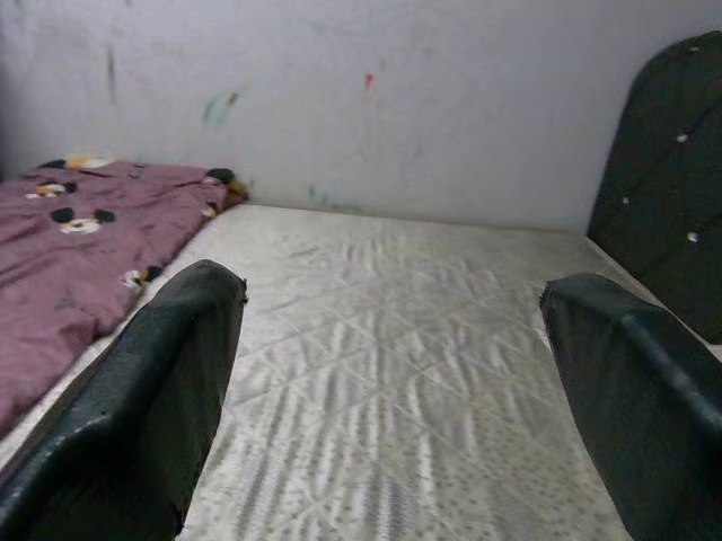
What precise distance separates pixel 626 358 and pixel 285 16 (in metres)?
1.359

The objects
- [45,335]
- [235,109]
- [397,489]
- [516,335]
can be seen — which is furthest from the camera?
[235,109]

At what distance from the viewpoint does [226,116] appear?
1330 mm

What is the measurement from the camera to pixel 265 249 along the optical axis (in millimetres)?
1124

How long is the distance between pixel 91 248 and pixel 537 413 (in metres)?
0.943

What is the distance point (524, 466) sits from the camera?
23.24 inches

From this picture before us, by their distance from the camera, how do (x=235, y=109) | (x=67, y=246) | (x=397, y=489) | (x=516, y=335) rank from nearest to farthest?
1. (x=397, y=489)
2. (x=516, y=335)
3. (x=67, y=246)
4. (x=235, y=109)

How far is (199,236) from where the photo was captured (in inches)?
45.78

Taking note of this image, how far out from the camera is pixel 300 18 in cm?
122.4

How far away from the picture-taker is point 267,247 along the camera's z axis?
113.2 centimetres

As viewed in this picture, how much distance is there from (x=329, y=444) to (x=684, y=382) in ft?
1.907

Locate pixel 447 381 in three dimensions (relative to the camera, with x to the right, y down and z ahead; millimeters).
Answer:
(137, 185, 729)

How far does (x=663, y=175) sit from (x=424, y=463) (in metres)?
0.894

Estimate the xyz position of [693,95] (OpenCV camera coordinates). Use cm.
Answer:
(71.1, -36.4, 98.2)

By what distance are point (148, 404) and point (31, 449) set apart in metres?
0.013

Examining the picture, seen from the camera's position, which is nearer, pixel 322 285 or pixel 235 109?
pixel 322 285

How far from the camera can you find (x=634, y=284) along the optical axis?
1.088m

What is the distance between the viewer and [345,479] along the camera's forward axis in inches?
21.62

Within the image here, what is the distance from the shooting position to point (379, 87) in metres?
1.277

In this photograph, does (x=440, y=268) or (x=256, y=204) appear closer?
(x=440, y=268)

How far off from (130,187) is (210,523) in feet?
3.469

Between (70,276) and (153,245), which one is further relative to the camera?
(153,245)

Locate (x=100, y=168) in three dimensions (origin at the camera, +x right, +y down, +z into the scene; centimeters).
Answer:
(-76.4, -28.5, 134.7)
